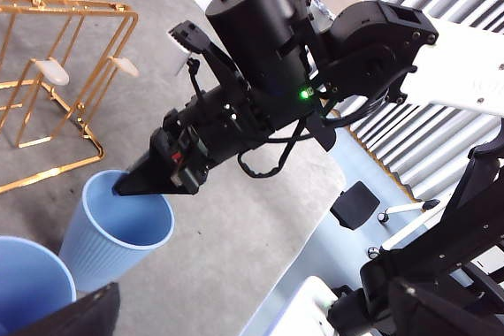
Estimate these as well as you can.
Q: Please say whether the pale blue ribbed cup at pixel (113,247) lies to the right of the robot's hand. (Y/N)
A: N
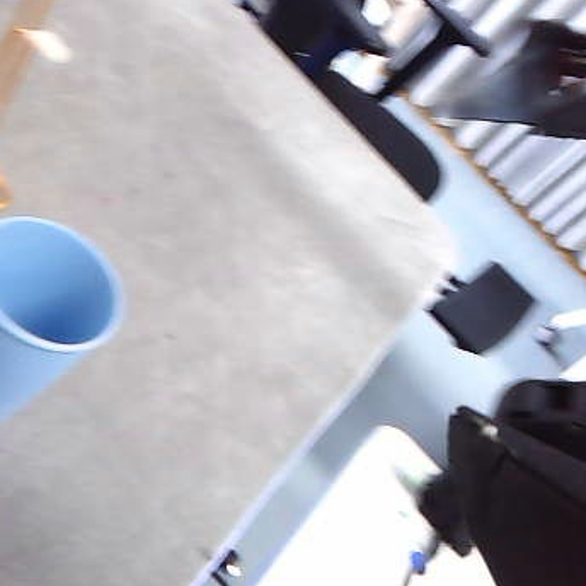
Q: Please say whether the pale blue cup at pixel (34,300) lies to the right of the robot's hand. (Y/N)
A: N
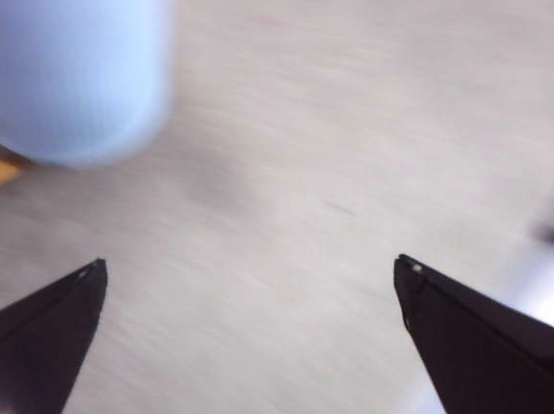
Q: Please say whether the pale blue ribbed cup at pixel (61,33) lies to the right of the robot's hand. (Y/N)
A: N
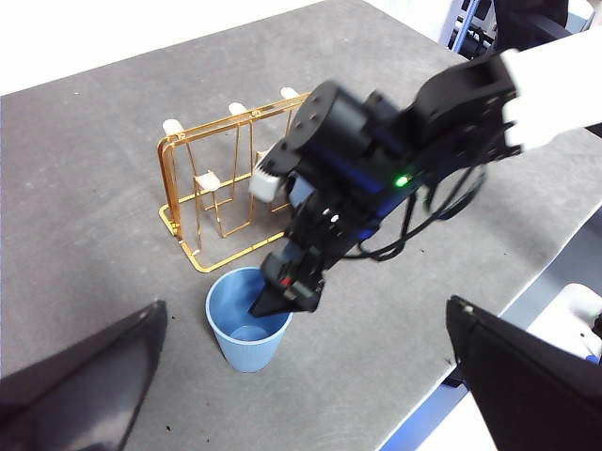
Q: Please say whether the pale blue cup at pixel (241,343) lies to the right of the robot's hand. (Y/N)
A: N
